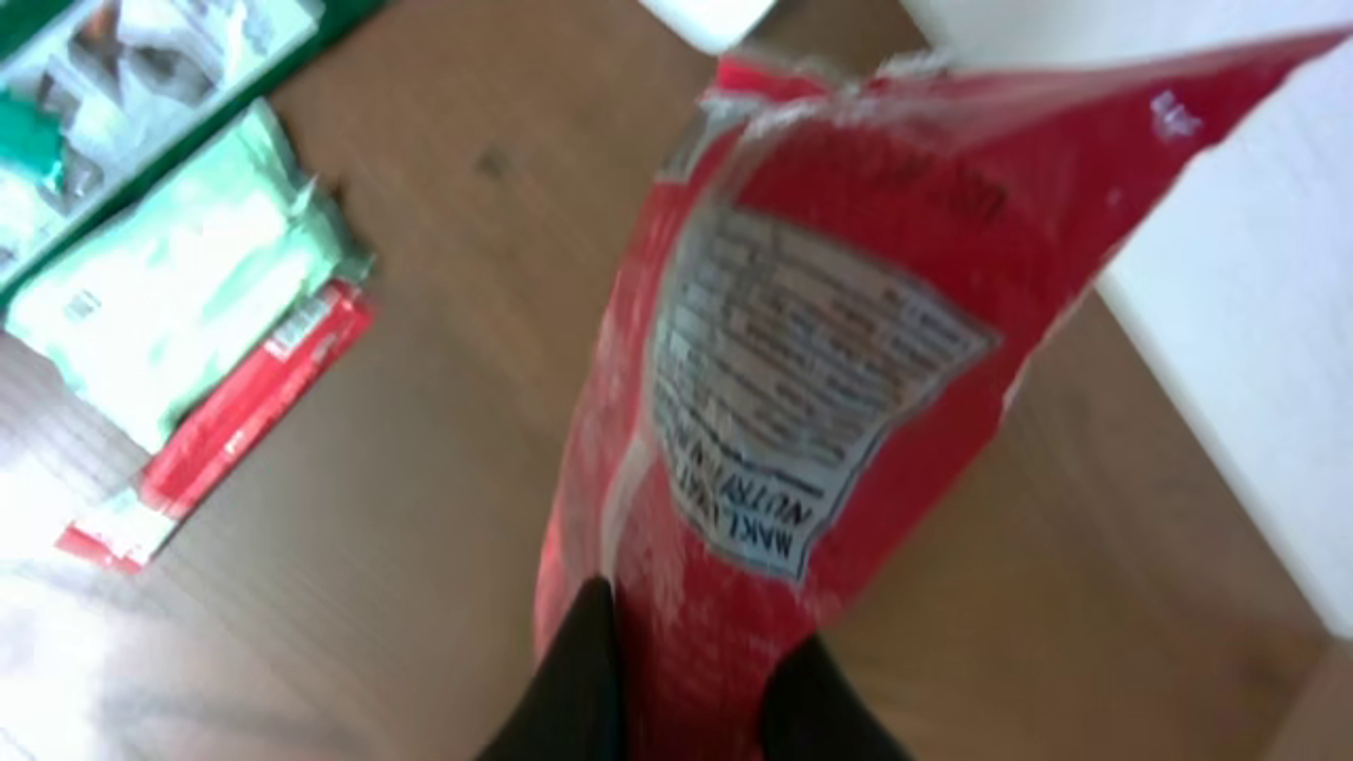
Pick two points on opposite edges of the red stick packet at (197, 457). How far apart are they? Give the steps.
Physical size ≈ 16.3 cm
Opposite edges: (92, 560), (361, 300)
Size in pixels = √((361 - 92)² + (560 - 300)²) = 374 px
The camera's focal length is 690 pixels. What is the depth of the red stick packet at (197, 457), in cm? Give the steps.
Depth = focal length × physical size / size in pixels = 690 × 16.3 / 374 = 30.1 cm
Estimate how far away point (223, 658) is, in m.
0.32
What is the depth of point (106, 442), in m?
0.30
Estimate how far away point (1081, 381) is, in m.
0.51
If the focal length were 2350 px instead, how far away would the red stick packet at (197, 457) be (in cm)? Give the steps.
Depth = focal length × physical size / size in pixels = 2350 × 16.3 / 374 = 102.4 cm
